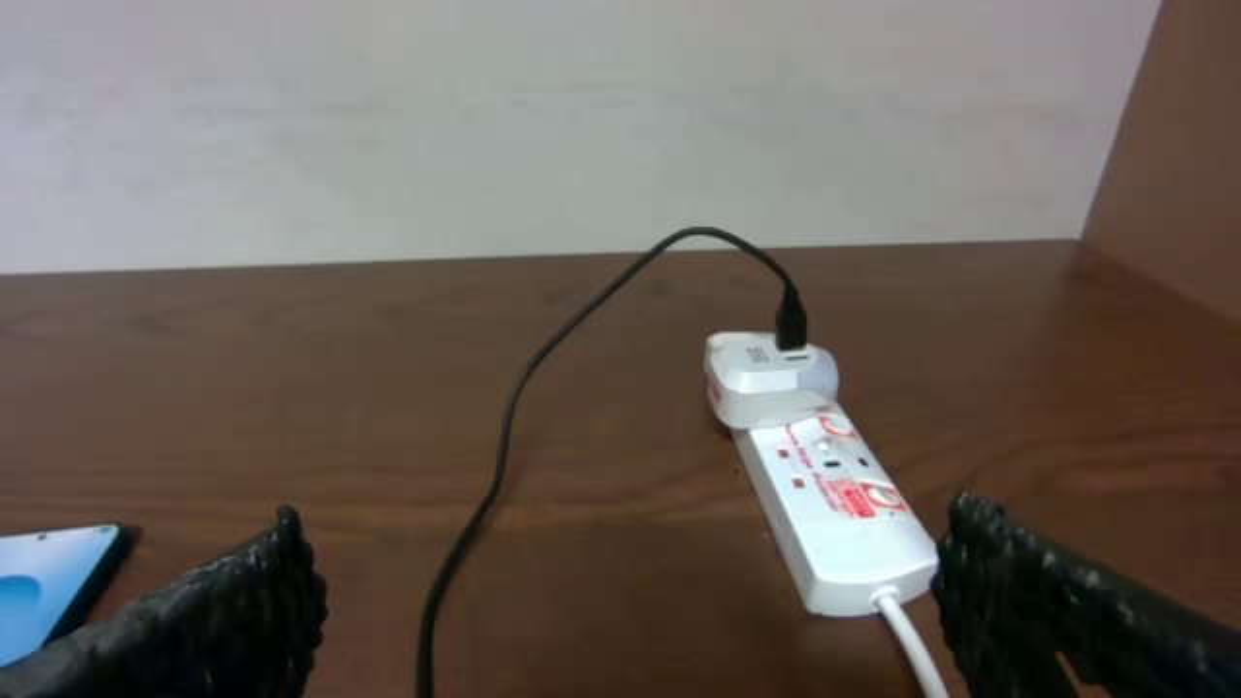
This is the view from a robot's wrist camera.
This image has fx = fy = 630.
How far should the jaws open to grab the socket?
6.7 centimeters.
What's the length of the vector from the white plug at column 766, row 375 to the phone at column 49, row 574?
35.2 centimeters.
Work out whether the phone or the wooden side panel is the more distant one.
The wooden side panel.
